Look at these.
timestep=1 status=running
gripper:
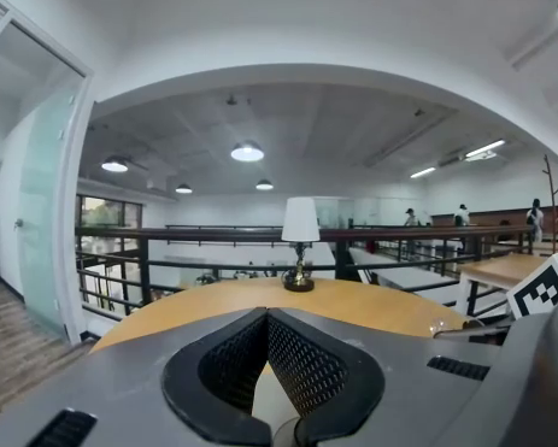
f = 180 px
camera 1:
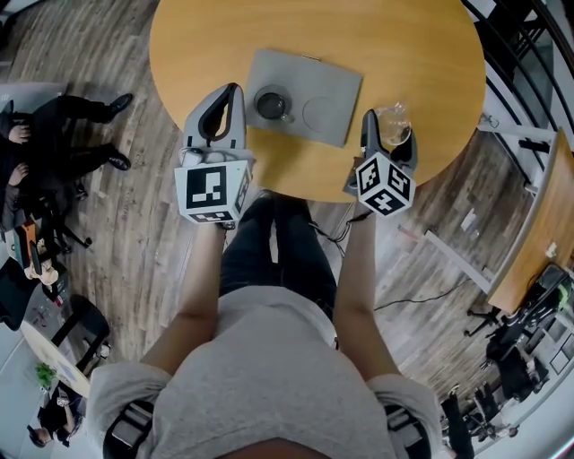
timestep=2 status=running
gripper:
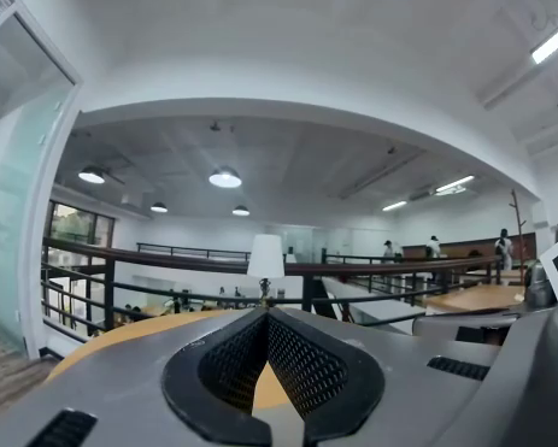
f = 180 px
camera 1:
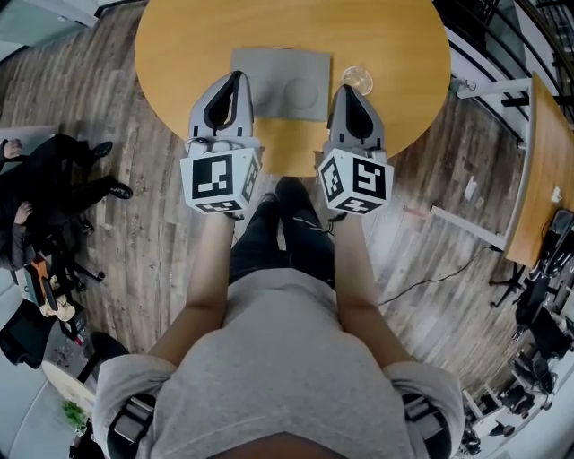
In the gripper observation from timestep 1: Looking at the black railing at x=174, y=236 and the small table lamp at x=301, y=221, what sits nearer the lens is the small table lamp.
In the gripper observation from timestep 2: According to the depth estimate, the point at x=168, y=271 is 5.29 metres from the camera.
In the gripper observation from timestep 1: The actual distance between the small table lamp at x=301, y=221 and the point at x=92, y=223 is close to 5.85 metres.
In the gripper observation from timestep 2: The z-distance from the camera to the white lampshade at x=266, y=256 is 0.71 metres.
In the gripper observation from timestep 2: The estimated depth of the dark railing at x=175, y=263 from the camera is 0.96 metres.
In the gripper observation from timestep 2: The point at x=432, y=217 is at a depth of 5.22 metres.
